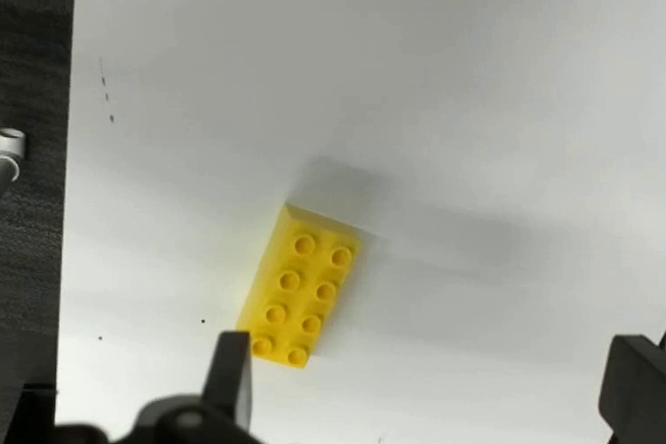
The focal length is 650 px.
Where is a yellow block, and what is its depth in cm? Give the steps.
Position in the image: (313, 247)
Endpoints: (268, 359), (325, 217)
Span in the image = √((325 − 268)² + (359 − 217)²) = 153 px
Actual span ≈ 6.6 cm
Distance from the camera = focal length × actual span / span in the image = 650 × 6.6 / 153 = 28.0 cm
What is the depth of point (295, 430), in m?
0.332
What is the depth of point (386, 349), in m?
0.317
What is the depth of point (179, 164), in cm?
25.7
